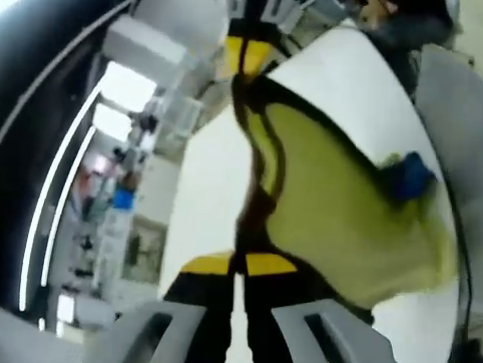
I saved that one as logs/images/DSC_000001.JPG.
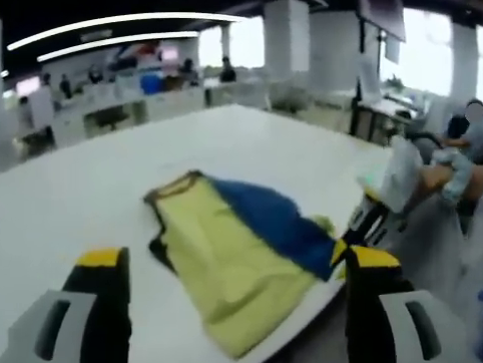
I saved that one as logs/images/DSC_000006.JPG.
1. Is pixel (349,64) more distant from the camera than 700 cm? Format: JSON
{"result": false}
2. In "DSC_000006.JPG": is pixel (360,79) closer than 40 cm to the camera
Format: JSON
{"result": false}
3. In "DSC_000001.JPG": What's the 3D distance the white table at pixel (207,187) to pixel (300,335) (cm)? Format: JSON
{"result_cm": 92.1}
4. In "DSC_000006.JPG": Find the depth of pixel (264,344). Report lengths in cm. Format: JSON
{"result_cm": 21.9}
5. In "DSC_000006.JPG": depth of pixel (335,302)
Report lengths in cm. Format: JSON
{"result_cm": 26.9}
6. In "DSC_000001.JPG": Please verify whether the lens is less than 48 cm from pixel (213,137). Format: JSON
{"result": false}
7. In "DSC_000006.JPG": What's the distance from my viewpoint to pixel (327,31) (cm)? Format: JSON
{"result_cm": 372.6}
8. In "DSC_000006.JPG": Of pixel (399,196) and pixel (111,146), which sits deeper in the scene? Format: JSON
{"result": "pixel (111,146)"}
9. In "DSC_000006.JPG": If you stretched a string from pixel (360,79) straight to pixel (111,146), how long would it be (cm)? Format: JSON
{"result_cm": 119.2}
